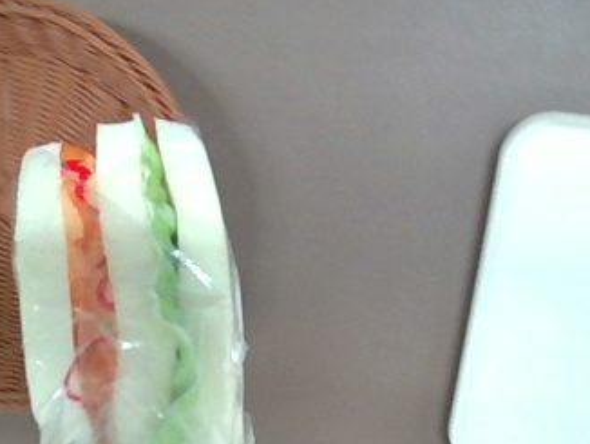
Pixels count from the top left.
Q: In this picture, how far from the camera is pixel (261, 339)? I need it in millimetres.
A: 534 mm, roughly.
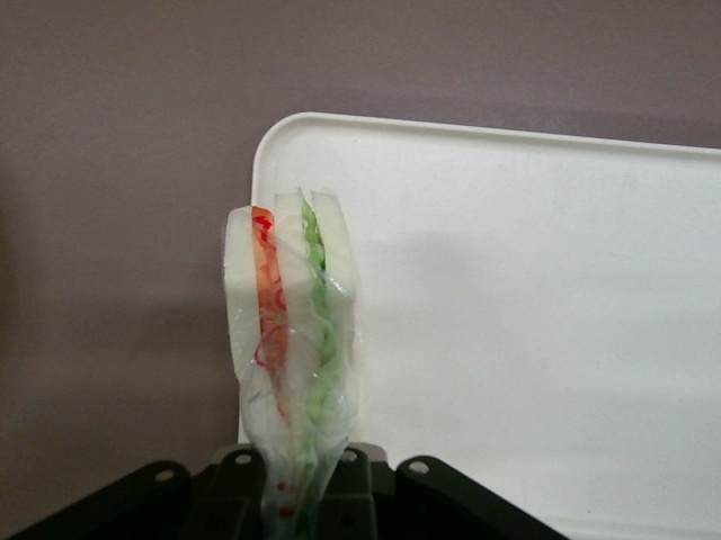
Q: In this picture, how far from the camera is pixel (25, 424)? I need it in millimetres.
A: 297 mm, roughly.
